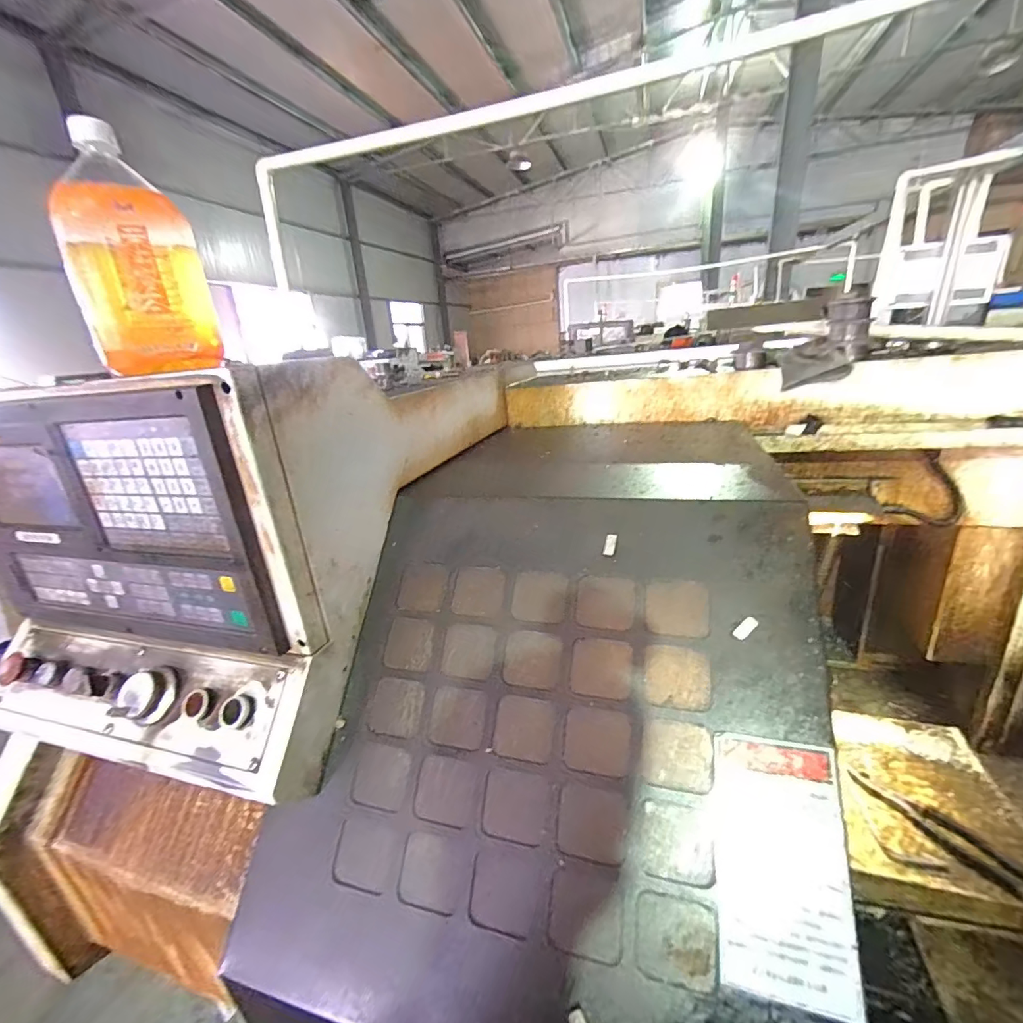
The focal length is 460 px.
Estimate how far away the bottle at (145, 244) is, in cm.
40.8
